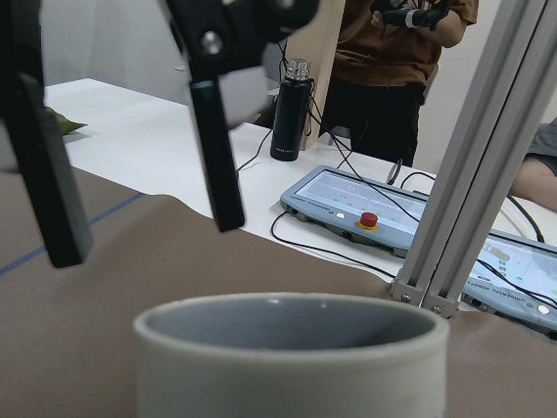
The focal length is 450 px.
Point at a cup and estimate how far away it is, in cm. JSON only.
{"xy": [255, 381], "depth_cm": 8.8}
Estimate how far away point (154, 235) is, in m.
0.565
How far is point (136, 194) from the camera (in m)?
0.650
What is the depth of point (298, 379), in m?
0.087
